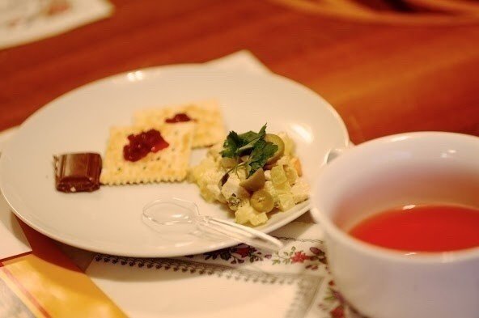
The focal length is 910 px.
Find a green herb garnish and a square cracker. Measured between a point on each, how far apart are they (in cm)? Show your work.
Green herb garnish: at (248, 149), depth ≈ 49.8 cm
Square cracker: at (152, 161), depth ≈ 54.5 cm
Gap across the image ≈ 5.8 cm
Depth gap = 54.5 - 49.8 = 4.7 cm
Distance = √(gap across the image² + depth gap²) = √(5.8² + 4.7²) = 7.5 cm
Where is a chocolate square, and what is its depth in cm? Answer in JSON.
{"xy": [78, 171], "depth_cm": 52.5}
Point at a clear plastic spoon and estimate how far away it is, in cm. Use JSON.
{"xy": [204, 223], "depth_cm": 47.9}
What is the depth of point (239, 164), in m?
0.49
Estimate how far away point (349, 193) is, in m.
0.43
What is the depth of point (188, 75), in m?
0.62
